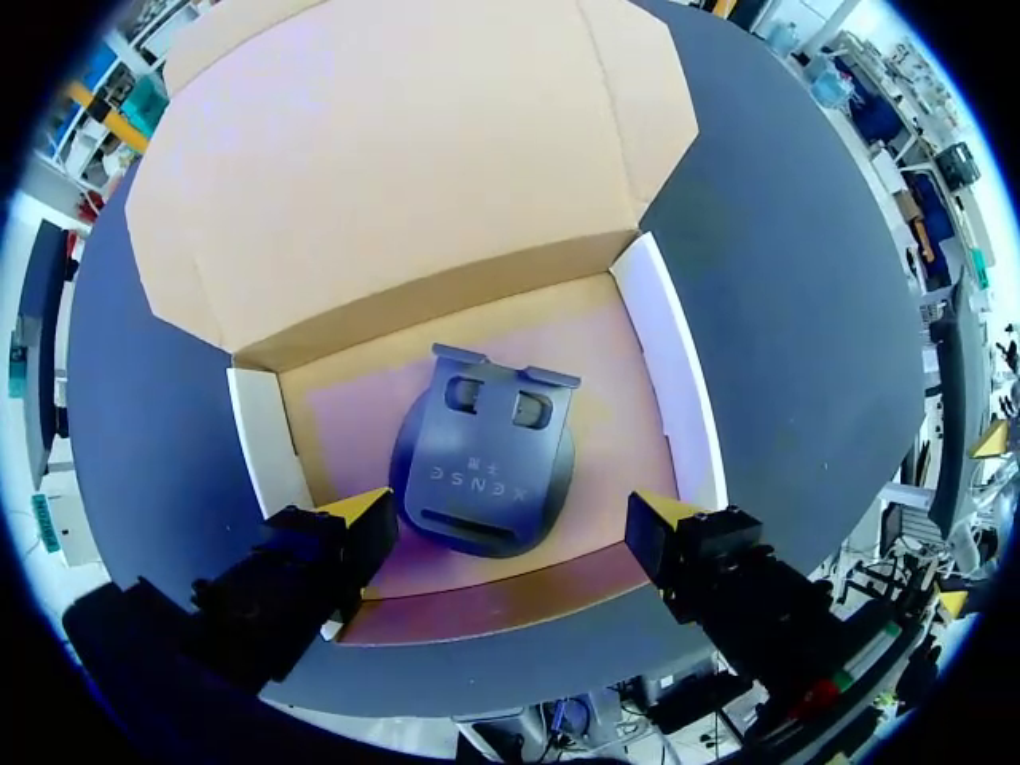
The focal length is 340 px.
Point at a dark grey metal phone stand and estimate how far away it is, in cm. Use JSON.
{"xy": [482, 469], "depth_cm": 13.0}
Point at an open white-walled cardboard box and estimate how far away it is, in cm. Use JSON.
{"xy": [678, 384], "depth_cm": 13.0}
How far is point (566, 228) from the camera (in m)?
0.117
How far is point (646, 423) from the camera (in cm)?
15.3
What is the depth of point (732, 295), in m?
0.163
